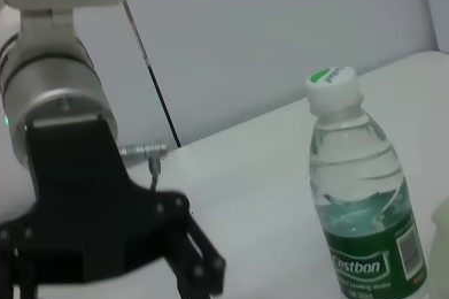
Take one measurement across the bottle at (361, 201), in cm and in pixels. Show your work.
Actual span ~ 5.8 cm
Opposite edges: (318, 214), (408, 189)
Span in the image = sqrt((408 - 318)**2 + (214 - 189)**2) = 93 px
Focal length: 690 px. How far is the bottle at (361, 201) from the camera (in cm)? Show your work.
Depth = focal length * actual span / span in the image = 690 * 5.8 / 93 = 43.0 cm
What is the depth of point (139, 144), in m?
0.848
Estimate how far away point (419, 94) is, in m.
0.795
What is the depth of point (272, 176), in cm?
71.3
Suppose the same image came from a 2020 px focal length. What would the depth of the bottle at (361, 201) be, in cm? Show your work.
Depth = focal length * actual span / span in the image = 2020 * 5.8 / 93 = 126.0 cm
